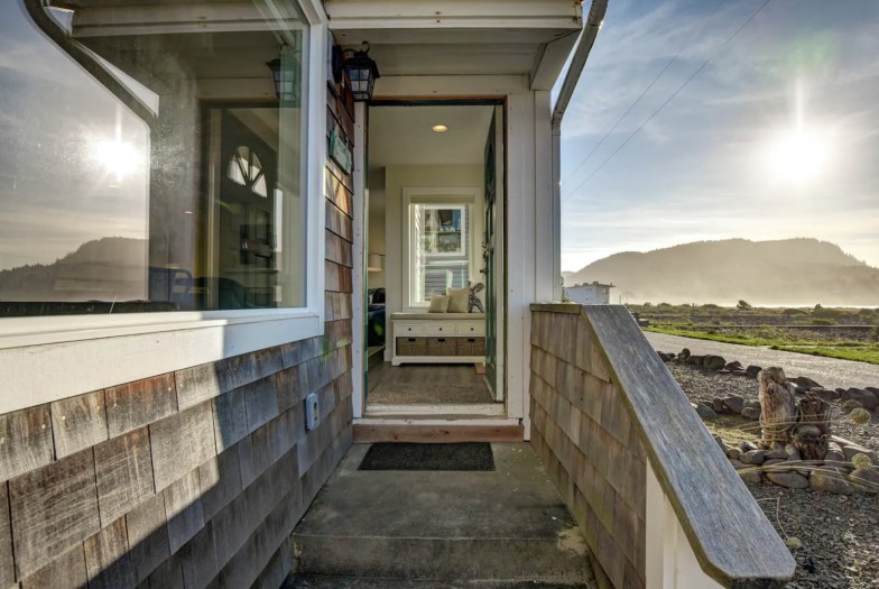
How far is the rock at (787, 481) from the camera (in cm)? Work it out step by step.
Endpoints: (767, 479), (807, 479)
True size ≈ 20.9 cm
Size in pixels = 807 - 767 = 40 px
Focal length ≈ 420 px
Depth = focal length × true size / size in pixels = 420 × 20.9 / 40 = 219.4 cm
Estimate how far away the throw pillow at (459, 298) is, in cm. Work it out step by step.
Endpoints: (457, 288), (457, 313)
True size ≈ 29.1 cm
Size in pixels = 313 - 288 = 25 px
Depth = focal length × true size / size in pixels = 420 × 29.1 / 25 = 488.9 cm
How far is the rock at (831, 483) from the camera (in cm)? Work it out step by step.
Endpoints: (809, 479), (853, 488)
True size ≈ 22.7 cm
Size in pixels = √((853 - 809)² + (488 - 479)²) = 45 px
Depth = focal length × true size / size in pixels = 420 × 22.7 / 45 = 211.9 cm
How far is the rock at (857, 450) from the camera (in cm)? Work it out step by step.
Endpoints: (842, 453), (878, 457)
True size ≈ 19.8 cm
Size in pixels = √((878 - 842)² + (457 - 453)²) = 36 px
Depth = focal length × true size / size in pixels = 420 × 19.8 / 36 = 231.0 cm
